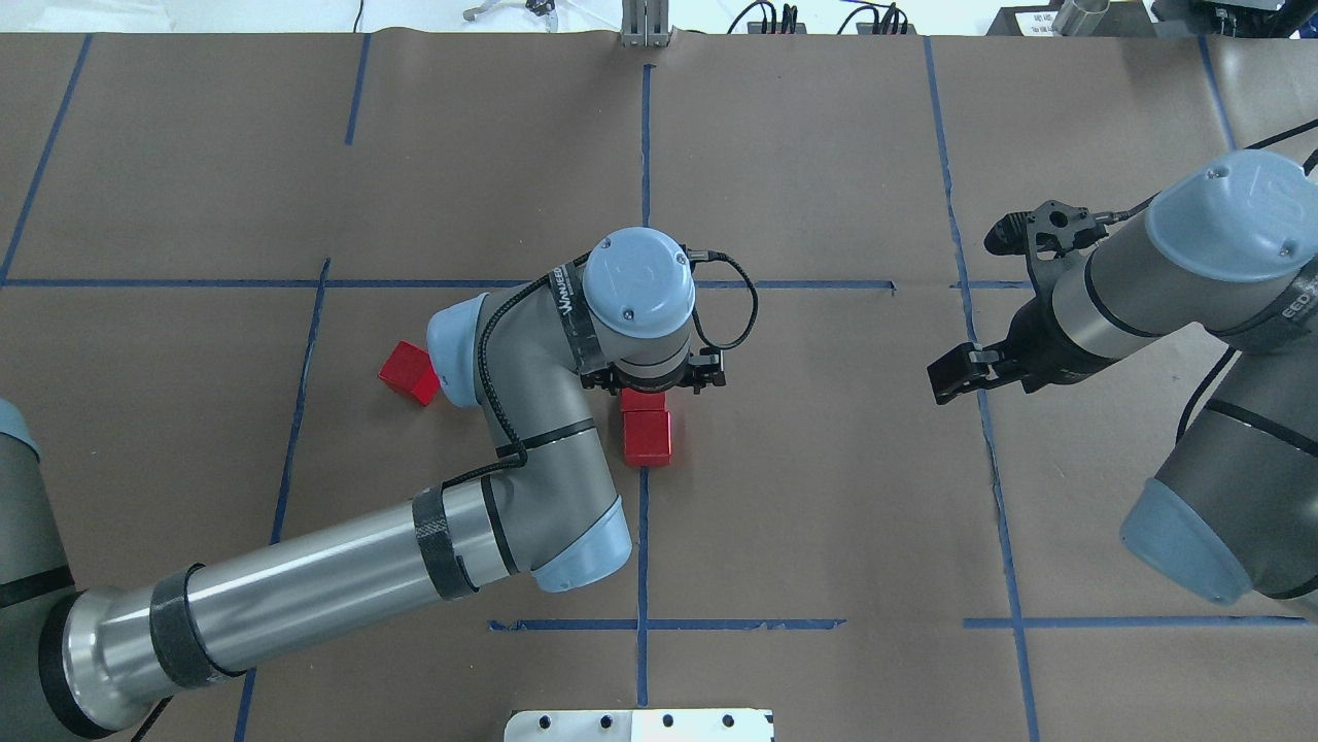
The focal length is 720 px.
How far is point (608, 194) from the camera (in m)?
0.940
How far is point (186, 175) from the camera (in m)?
0.942
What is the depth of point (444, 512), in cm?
49.5
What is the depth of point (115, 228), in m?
0.922
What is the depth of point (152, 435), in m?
0.821
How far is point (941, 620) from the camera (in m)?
0.762
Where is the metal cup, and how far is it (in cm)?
(1074, 18), 107.7 cm
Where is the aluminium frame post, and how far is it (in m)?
(645, 23), 0.993 m
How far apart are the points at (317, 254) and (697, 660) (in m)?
0.666
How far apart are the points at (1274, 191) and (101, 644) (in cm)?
73.4
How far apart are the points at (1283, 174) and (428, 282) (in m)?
0.806
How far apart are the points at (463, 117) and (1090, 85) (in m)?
0.880
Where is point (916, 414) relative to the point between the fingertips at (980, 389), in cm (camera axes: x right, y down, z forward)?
-0.9, 3.4, 14.8
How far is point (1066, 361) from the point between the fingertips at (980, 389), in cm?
15.7
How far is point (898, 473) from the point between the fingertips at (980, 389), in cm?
16.3
